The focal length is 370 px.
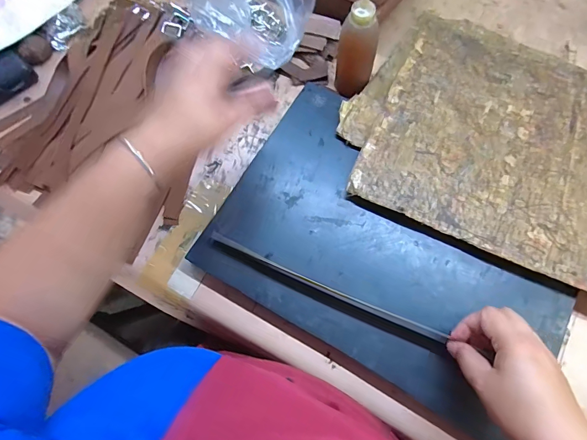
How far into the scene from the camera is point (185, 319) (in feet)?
1.562

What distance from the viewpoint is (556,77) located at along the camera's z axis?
517 mm

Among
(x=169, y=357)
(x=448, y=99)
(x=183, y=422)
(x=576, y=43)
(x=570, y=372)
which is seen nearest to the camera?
(x=183, y=422)

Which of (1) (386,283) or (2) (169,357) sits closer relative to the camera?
(2) (169,357)

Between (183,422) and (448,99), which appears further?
(448,99)

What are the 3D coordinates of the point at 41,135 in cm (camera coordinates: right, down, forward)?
(-33.2, -11.2, 48.8)

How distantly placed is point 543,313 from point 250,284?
1.060ft

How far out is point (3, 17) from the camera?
1.708ft

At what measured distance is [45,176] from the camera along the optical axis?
47.4cm

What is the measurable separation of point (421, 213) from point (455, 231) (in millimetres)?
43

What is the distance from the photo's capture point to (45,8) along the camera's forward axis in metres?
0.546

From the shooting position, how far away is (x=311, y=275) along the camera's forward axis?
0.427 metres

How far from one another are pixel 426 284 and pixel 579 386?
193mm

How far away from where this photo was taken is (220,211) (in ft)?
1.495

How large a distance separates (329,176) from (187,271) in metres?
0.212

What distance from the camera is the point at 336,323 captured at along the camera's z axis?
402mm

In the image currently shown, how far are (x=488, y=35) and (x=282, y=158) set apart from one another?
0.374 metres

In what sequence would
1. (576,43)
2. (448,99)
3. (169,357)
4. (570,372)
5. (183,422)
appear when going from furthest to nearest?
1. (576,43)
2. (448,99)
3. (570,372)
4. (169,357)
5. (183,422)

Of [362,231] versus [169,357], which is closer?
[169,357]

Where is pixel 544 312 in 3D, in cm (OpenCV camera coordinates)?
(27.2, 10.1, 40.3)

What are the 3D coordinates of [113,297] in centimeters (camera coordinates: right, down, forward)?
(-57.2, 24.7, 117.8)

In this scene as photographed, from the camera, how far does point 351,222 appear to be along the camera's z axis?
44.7cm

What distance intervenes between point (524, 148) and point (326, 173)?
0.825 feet
